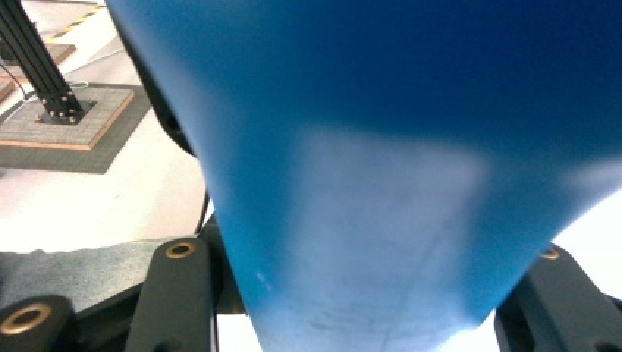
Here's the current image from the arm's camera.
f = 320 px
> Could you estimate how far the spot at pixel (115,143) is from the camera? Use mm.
I'd say 1242 millimeters.
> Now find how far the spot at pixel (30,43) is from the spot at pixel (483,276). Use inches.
Around 60.7 inches.
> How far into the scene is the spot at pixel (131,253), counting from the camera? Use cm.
Approximately 33.9 centimeters.
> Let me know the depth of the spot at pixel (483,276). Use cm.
Its depth is about 6.1 centimeters.
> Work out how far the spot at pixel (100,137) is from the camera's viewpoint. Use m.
The camera is 1.251 meters from the spot at pixel (100,137).
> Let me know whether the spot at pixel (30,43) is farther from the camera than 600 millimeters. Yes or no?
Yes
